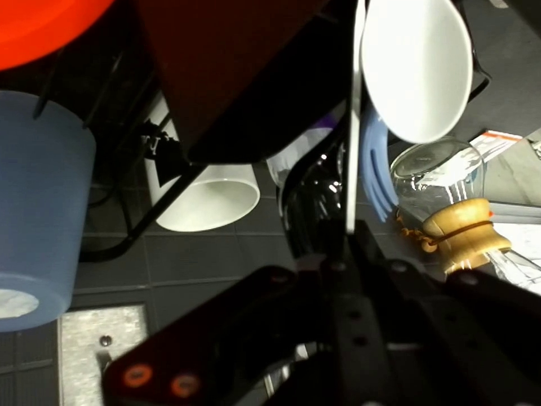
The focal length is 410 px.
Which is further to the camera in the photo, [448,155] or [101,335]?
[448,155]

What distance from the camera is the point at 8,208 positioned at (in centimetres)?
21.0

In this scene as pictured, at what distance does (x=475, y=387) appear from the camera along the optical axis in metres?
0.07

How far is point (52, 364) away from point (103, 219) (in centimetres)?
10.9

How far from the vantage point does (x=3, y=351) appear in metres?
0.26

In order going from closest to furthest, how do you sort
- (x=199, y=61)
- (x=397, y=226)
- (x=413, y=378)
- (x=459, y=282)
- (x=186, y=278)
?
(x=413, y=378)
(x=459, y=282)
(x=199, y=61)
(x=186, y=278)
(x=397, y=226)

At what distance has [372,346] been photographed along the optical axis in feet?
0.28

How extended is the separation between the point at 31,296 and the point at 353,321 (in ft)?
0.60

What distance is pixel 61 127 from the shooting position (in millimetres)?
249

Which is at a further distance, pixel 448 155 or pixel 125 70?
pixel 448 155

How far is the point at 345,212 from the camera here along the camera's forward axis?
0.15 meters

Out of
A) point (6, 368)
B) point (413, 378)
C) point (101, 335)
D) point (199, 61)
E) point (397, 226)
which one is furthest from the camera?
point (397, 226)

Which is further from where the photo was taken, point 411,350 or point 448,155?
point 448,155

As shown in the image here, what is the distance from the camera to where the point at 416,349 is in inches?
3.71

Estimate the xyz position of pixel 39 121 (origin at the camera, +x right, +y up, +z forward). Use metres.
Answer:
(-0.133, 0.047, 0.237)

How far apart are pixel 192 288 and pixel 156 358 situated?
0.28 metres

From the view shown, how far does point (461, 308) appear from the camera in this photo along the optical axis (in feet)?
0.33

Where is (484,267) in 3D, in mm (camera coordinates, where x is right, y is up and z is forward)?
(295, -89, 569)

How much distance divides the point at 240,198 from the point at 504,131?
18.12 inches

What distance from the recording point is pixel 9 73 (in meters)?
0.22

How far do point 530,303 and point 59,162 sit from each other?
0.783 feet

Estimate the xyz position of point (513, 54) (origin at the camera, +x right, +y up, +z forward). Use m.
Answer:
(0.257, 0.157, 0.437)

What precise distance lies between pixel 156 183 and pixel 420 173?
0.44 meters
